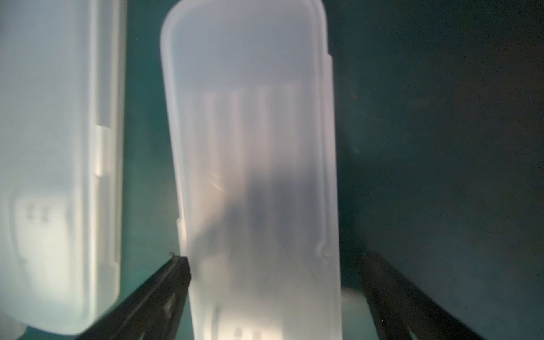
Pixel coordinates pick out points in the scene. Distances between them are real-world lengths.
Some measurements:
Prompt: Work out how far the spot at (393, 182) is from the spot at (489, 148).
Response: Approximately 4.3 centimeters.

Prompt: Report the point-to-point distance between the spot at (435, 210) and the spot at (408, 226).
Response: Approximately 1.4 centimeters.

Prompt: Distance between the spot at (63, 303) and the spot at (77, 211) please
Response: Approximately 6.2 centimeters.

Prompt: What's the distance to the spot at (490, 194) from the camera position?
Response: Approximately 8.9 centimeters.

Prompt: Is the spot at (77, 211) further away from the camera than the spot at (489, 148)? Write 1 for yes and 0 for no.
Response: 1

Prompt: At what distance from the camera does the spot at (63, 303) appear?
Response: Approximately 12.6 centimeters.

